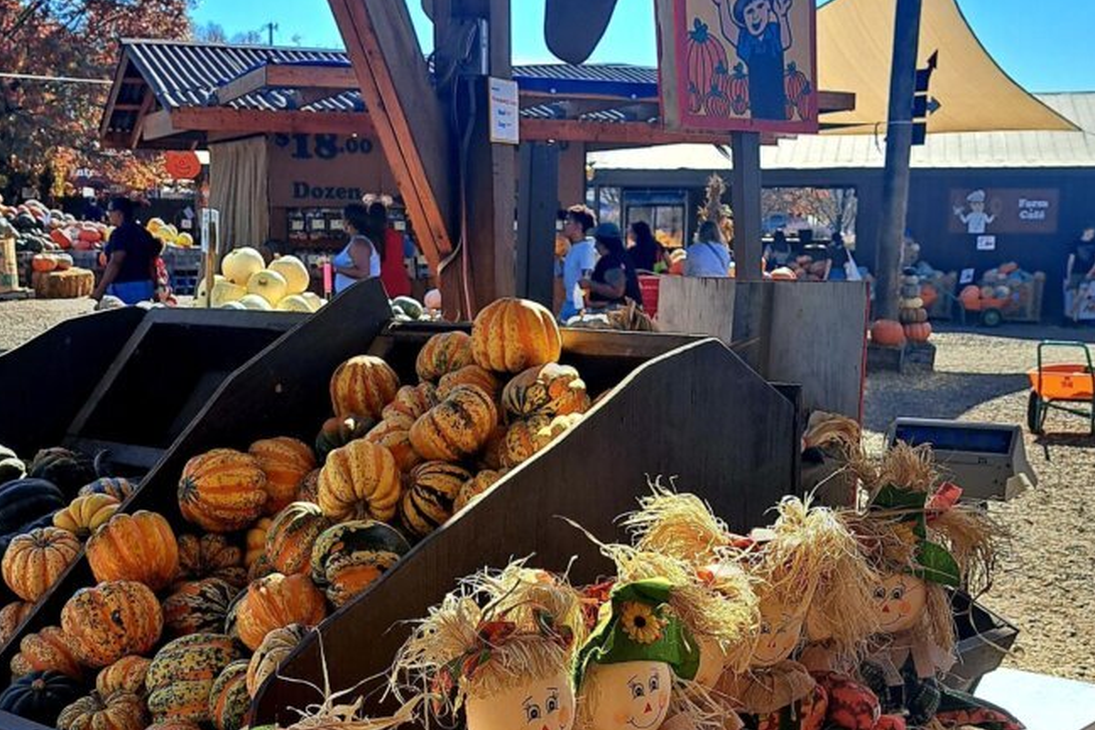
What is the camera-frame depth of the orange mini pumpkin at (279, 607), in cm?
242.0
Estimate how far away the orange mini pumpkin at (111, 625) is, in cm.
257.6
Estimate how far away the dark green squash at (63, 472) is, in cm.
342.8
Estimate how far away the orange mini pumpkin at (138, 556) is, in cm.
270.3
